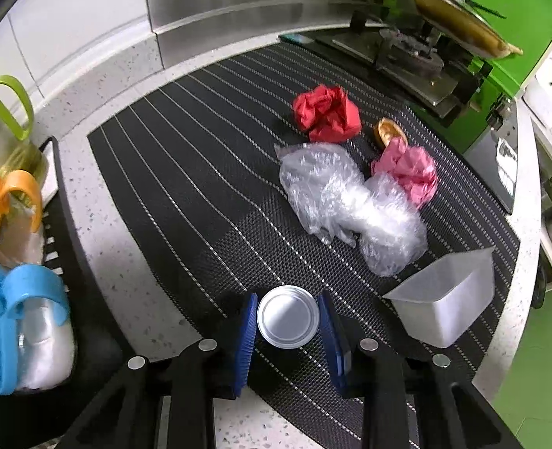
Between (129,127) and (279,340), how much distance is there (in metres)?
0.23

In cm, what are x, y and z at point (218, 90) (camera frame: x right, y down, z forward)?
(-6.1, -14.1, 21.8)

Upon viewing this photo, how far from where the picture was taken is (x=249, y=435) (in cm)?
10.0

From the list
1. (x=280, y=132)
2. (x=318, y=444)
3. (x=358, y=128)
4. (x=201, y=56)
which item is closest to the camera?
(x=318, y=444)

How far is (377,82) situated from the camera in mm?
248

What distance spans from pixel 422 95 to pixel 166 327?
36.9 centimetres

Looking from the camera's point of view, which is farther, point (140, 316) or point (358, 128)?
point (358, 128)

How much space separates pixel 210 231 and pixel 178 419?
12.0cm

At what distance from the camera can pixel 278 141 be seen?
0.616 ft

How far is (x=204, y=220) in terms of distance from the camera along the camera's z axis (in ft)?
0.51

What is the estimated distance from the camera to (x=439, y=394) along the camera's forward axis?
4.3 cm

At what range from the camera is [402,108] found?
230 millimetres

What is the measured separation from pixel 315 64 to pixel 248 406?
350 mm

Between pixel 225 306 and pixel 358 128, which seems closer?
pixel 225 306

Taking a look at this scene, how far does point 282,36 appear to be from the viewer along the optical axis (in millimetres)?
287

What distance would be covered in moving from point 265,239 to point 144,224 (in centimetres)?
8.6

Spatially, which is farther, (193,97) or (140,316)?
(193,97)

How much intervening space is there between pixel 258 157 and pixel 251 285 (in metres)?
0.10

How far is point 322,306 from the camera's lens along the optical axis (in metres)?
0.10

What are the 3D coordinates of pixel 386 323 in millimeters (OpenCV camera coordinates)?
(71, 63, 133)

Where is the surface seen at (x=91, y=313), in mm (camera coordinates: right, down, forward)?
(-129, 58, 121)

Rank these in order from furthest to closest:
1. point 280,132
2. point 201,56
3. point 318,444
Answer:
point 201,56, point 280,132, point 318,444

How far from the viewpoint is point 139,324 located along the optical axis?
0.12m
